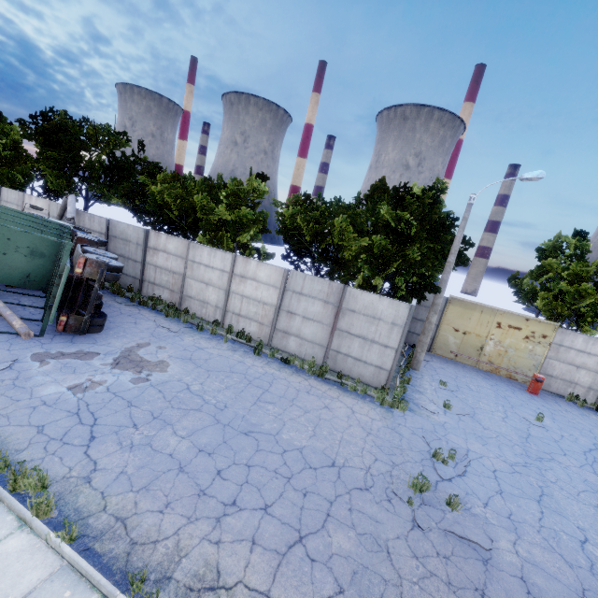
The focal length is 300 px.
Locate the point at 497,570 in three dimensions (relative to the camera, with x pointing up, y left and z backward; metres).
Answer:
(-5.24, -3.84, -5.78)

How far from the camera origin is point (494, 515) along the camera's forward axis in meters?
7.13

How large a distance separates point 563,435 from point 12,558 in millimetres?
16953

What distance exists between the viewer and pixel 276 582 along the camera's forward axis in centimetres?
470

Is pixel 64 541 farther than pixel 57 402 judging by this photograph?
No

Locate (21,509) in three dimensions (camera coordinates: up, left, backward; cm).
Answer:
(-333, 439, -472)

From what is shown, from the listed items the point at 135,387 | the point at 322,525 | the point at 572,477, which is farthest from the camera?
the point at 572,477

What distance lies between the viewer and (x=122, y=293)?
15.8 m

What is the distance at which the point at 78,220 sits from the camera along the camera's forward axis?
1783 centimetres

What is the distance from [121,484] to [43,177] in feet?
124

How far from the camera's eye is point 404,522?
633cm

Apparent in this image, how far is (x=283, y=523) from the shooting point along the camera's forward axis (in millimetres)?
5676

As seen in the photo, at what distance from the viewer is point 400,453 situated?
8562mm

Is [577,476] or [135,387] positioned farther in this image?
[577,476]

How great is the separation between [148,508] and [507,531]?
770cm

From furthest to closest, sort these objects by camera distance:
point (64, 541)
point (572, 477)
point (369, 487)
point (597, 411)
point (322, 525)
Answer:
1. point (597, 411)
2. point (572, 477)
3. point (369, 487)
4. point (322, 525)
5. point (64, 541)

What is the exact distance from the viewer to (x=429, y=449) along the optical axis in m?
9.07

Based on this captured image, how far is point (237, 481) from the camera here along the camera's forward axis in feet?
20.8

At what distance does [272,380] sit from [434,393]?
7.40 meters

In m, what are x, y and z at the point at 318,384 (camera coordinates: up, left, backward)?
(-3.29, -0.74, -11.49)

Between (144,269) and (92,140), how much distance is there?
15.0m

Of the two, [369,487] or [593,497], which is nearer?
[369,487]

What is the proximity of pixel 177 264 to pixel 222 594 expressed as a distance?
13.8 metres
